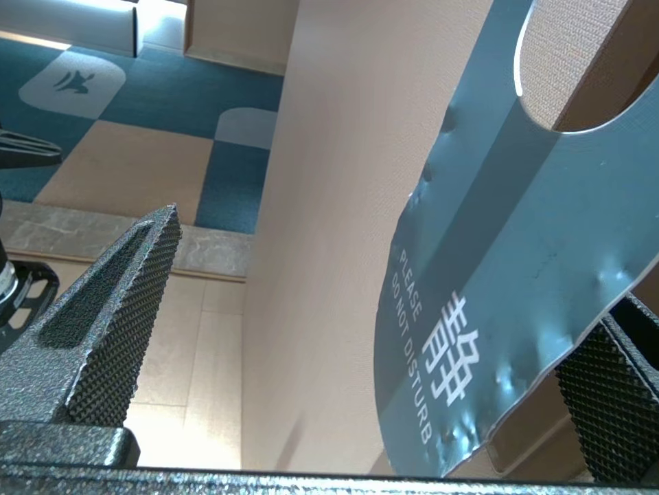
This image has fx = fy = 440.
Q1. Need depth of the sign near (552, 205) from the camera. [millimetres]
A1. 89 mm

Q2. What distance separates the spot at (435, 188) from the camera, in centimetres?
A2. 13.9 cm

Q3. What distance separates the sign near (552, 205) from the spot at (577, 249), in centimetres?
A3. 1.1 cm

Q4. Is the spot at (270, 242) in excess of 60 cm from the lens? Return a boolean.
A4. True

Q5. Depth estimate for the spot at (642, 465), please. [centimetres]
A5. 7.3 cm

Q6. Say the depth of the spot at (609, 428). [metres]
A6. 0.080 m

